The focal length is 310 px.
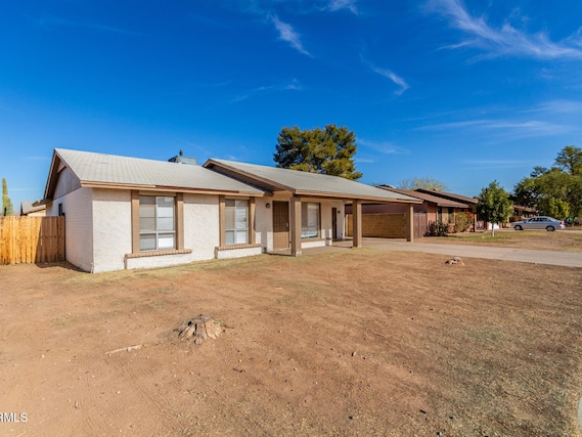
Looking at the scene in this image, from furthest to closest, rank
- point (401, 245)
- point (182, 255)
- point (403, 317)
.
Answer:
point (401, 245), point (182, 255), point (403, 317)

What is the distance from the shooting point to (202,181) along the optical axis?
12368mm

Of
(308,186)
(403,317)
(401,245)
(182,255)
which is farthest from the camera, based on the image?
(401,245)

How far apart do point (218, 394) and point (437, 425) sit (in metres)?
1.99

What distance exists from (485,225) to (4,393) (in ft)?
140

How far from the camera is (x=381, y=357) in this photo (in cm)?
381

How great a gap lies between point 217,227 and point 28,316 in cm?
717

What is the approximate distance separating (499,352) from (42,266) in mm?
13588

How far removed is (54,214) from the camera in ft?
47.2

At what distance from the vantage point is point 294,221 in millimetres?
12986

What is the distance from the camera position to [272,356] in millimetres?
3834

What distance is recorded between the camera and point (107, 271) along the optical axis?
9.42 meters

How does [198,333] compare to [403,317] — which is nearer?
[198,333]

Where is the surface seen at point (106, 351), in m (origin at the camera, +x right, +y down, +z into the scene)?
(-2.42, 1.74, 3.95)

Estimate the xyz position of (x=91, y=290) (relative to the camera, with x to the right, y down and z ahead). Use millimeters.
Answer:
(-4820, 1730, 7261)

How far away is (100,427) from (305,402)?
1768 mm

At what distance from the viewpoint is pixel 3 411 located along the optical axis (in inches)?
107

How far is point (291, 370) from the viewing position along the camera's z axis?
3.49m

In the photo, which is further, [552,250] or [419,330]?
[552,250]

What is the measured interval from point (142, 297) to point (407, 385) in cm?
558

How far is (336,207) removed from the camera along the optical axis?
63.8 ft

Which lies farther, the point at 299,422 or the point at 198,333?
the point at 198,333

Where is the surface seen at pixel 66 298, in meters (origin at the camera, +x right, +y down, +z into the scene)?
(-4.91, 1.75, 6.57)
